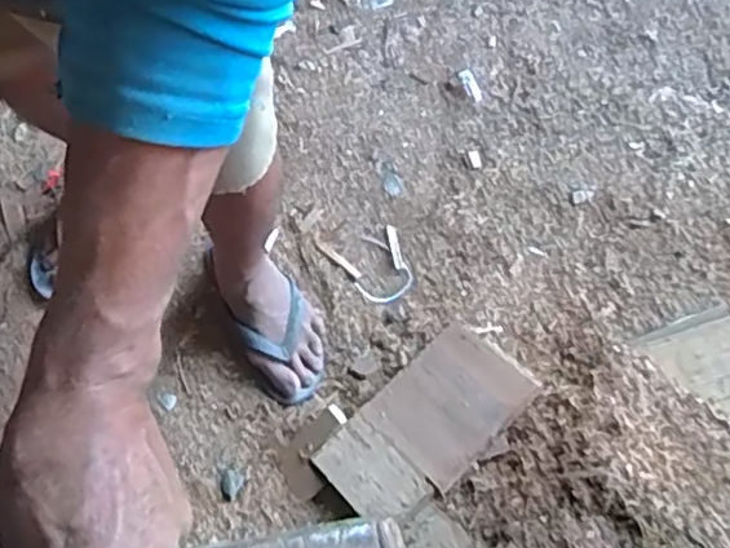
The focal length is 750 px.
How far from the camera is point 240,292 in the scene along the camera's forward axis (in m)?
0.99

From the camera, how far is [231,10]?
10.41 inches

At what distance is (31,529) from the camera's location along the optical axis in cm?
30.3

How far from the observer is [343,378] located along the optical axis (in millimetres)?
1058

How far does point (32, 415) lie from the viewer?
0.31m

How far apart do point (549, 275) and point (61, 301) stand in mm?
898

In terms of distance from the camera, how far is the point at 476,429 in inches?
39.03

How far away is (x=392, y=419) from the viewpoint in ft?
3.34

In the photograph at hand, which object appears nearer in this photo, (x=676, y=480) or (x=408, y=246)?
(x=676, y=480)

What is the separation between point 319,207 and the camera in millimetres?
1133

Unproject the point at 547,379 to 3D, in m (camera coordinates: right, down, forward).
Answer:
(0.234, 0.133, 1.053)

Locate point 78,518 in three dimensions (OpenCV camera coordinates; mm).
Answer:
(-115, 97, 302)

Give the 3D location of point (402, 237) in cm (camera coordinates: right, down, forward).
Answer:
(5.2, -5.7, 112.9)

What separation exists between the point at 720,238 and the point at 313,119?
0.61 meters

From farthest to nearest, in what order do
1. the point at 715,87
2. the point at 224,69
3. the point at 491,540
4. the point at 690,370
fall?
1. the point at 715,87
2. the point at 690,370
3. the point at 491,540
4. the point at 224,69

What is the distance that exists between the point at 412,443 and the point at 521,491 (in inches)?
5.38

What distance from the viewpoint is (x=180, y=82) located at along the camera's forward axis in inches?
10.89

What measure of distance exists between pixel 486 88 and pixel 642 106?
24.0cm

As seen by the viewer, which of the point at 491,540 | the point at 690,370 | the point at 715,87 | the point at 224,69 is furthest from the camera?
the point at 715,87

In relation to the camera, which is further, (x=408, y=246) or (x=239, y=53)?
(x=408, y=246)

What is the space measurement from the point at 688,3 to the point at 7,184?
1.15 meters

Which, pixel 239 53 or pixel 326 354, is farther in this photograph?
pixel 326 354

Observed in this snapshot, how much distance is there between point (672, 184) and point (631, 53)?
0.755 ft
